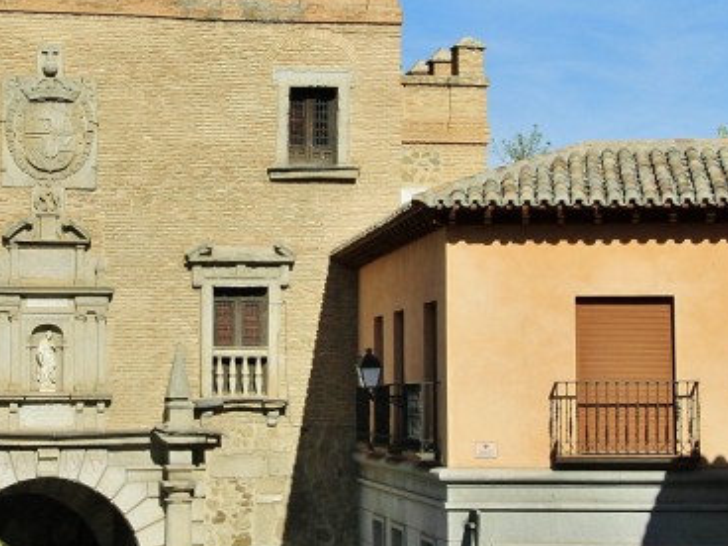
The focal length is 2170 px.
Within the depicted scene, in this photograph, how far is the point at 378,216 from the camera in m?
33.9

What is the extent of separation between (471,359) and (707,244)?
10.7 ft

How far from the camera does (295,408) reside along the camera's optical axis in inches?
1324

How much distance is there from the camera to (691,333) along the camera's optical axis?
27.0 meters

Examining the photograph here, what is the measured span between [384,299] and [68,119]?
5.75 m

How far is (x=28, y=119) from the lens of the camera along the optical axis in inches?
1299

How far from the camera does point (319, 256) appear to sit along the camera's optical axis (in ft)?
111

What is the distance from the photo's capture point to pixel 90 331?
32942mm

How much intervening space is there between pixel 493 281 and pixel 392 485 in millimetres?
4764

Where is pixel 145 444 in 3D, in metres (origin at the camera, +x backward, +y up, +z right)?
(-32.55, -2.57, -3.29)

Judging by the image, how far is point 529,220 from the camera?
26.8 meters

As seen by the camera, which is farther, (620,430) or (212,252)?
(212,252)

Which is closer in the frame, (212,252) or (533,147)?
(212,252)

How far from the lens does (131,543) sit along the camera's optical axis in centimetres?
3378

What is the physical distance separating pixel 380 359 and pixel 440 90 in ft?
25.5

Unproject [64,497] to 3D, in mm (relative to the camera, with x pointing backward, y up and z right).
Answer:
(-34387, -3570, -4766)

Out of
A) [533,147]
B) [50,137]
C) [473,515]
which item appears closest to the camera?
[473,515]

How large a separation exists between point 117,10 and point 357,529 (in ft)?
29.1

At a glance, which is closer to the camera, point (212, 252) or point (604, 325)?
point (604, 325)

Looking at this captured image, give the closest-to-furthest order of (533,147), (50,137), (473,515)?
(473,515) → (50,137) → (533,147)

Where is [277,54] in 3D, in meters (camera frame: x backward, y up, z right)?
(-33.81, 3.42, -1.35)

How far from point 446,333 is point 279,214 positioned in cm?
759

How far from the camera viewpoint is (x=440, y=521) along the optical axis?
26873mm
